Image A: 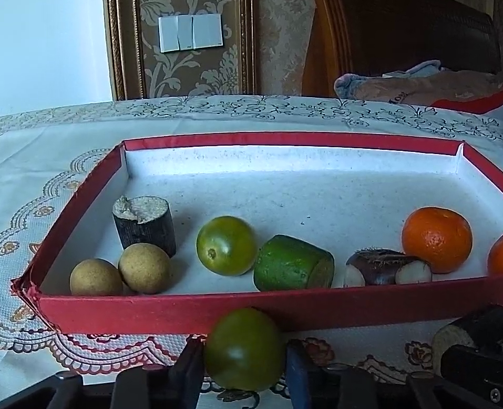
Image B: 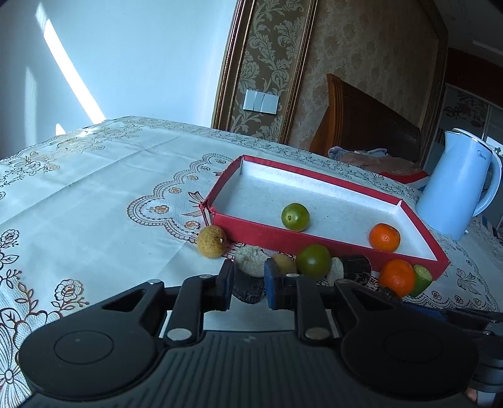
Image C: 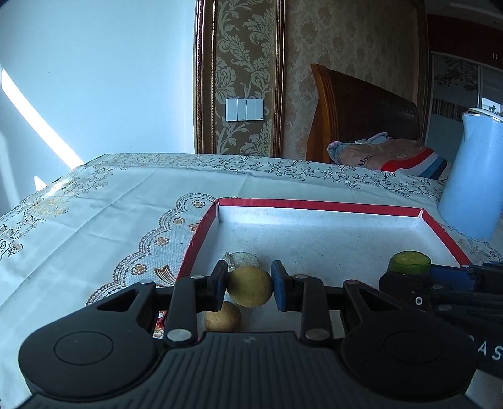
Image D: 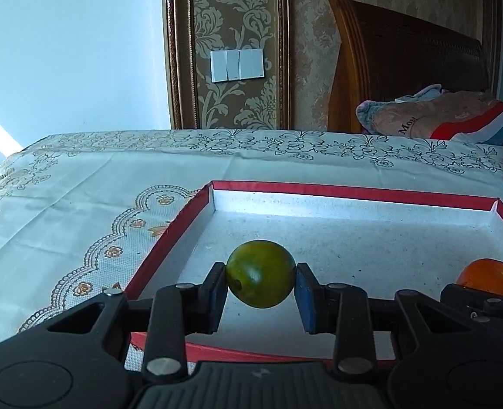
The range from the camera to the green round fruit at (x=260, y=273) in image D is 0.14m.
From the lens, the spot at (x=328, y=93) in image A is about 1.19m away.
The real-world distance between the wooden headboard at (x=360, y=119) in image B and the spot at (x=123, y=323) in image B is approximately 1.57m.
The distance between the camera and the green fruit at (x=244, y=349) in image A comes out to 0.14m.
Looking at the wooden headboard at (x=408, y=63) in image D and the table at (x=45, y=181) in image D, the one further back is the wooden headboard.
